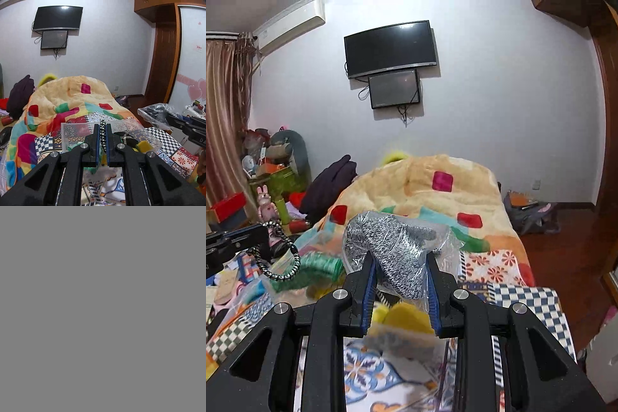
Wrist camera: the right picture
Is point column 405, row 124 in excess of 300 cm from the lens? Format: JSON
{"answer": false}
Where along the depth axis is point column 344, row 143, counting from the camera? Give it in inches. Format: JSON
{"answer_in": 64.4}
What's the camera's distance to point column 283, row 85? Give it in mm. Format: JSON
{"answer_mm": 1395}
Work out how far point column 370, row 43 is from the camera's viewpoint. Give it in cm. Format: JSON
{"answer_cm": 115.3}
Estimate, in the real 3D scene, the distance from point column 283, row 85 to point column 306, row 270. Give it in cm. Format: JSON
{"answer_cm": 212.9}
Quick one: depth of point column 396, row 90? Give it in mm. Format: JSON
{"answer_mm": 1325}
